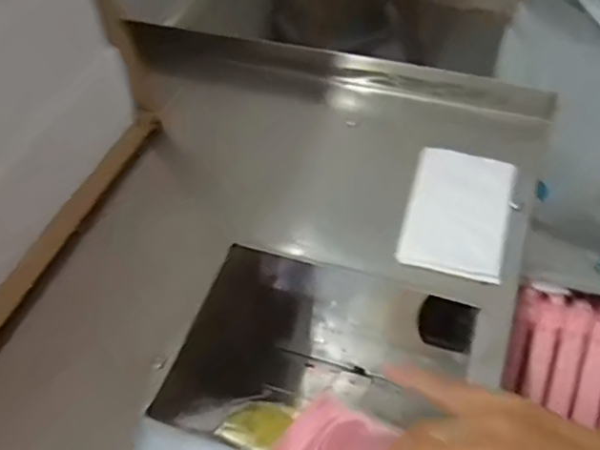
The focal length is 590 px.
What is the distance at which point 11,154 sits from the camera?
1.389 ft

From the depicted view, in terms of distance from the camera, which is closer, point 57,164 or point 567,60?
point 57,164

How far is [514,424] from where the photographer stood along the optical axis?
267 mm

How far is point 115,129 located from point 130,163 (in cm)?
2.8

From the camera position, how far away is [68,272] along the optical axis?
422 millimetres

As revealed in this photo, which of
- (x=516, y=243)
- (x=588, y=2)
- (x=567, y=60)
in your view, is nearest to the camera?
(x=516, y=243)

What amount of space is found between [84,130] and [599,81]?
2.168 feet

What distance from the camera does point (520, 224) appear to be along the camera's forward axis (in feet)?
1.33

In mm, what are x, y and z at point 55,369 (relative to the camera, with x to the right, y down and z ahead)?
(-157, 93, 391)

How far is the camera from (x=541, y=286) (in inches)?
15.86

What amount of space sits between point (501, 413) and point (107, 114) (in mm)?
355

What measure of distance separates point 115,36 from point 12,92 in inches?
3.32

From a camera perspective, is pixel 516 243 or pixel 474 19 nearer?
pixel 516 243

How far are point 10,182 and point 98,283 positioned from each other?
9.2 cm

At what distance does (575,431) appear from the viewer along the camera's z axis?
0.880ft

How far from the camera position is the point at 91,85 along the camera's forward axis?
0.46 meters

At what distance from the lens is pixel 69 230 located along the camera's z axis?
0.43 meters

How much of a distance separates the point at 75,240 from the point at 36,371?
93mm

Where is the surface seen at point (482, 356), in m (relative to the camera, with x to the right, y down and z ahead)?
(0.111, 0.080, 0.354)

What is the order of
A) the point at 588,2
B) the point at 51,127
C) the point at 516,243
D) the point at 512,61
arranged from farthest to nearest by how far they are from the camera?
the point at 512,61 → the point at 588,2 → the point at 51,127 → the point at 516,243

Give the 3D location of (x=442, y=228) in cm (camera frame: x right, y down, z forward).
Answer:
(9.7, 0.2, 39.9)

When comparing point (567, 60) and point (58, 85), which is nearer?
point (58, 85)

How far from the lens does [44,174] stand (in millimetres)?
435
